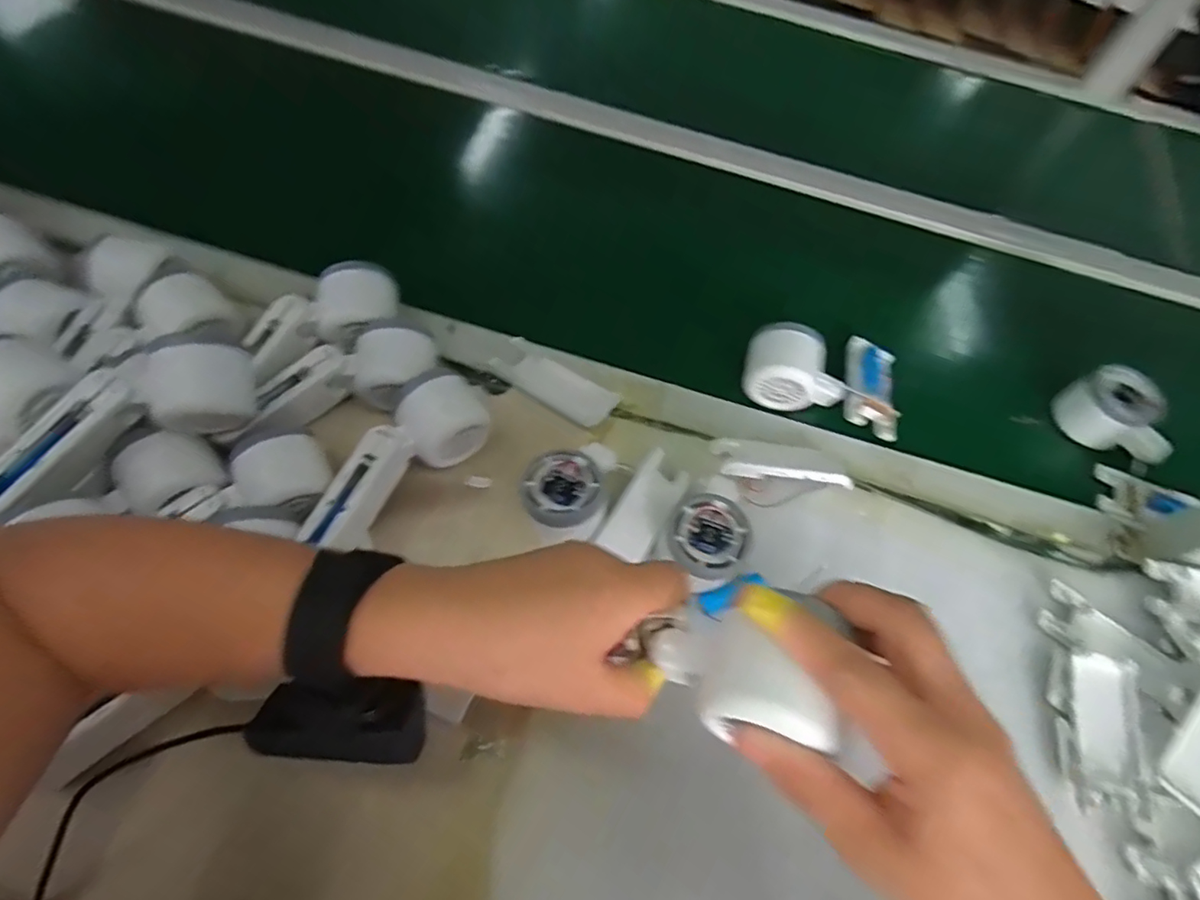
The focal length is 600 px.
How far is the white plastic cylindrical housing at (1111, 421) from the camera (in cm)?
53.1
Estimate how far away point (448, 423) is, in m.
0.425
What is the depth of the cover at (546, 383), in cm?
50.2
